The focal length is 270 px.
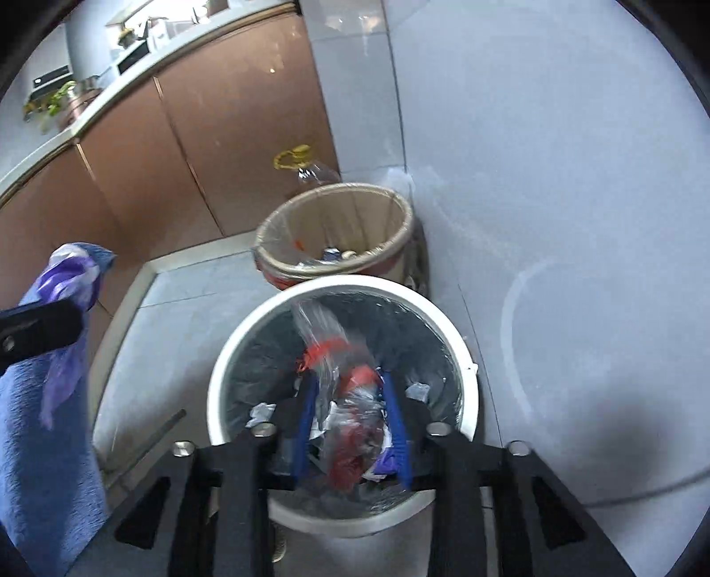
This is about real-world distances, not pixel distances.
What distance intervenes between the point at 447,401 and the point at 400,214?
335mm

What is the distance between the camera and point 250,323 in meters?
0.267

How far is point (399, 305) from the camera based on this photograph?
26.7 centimetres

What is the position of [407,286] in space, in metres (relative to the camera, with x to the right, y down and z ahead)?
(0.098, -0.036, 0.469)

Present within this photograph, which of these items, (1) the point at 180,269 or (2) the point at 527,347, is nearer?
(2) the point at 527,347

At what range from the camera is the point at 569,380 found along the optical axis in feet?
0.313

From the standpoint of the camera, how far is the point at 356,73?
0.355m

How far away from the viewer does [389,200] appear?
482 mm

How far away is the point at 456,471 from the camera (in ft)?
0.189

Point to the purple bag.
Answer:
(67, 275)

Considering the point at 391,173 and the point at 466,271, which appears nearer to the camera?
the point at 466,271

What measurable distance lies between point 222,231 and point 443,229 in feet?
2.499

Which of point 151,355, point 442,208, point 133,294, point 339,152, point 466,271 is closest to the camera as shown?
point 466,271

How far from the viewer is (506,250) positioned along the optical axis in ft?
0.517

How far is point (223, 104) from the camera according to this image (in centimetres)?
49.9

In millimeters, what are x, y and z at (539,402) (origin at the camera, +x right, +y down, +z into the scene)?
(111, 56, 126)

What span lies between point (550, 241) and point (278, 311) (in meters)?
0.246

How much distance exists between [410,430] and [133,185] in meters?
1.031
